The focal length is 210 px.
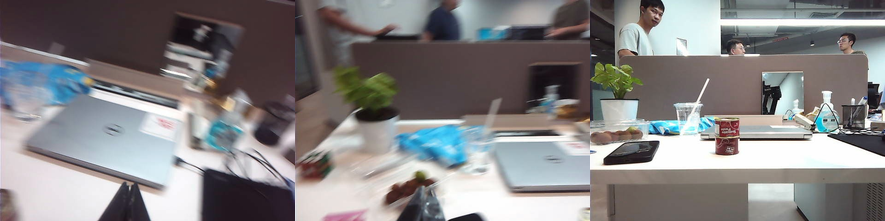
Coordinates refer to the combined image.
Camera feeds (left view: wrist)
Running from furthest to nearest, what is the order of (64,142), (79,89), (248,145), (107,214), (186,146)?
(79,89)
(248,145)
(186,146)
(64,142)
(107,214)

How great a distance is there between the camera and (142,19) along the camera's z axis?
0.677 m

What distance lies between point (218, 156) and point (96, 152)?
0.302m

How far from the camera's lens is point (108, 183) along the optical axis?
423 millimetres

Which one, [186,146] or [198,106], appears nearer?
[186,146]

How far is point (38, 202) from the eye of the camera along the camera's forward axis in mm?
370

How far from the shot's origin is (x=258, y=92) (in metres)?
0.732

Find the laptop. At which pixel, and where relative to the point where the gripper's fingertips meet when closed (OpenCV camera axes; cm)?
[108, 138], offset (-9.0, 3.0, 40.1)

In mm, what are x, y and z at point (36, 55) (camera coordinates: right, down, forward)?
(-443, -214, 822)

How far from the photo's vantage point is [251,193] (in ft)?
1.491

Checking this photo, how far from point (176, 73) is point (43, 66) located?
1.491 ft

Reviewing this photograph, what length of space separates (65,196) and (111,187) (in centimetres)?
8.5

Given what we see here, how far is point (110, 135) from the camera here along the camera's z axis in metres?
0.505

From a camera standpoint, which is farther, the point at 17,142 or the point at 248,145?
the point at 248,145

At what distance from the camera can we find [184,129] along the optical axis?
607mm

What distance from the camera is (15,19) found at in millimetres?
786

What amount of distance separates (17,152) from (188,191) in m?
0.371

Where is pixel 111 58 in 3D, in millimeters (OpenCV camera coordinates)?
(-148, -192, 788)
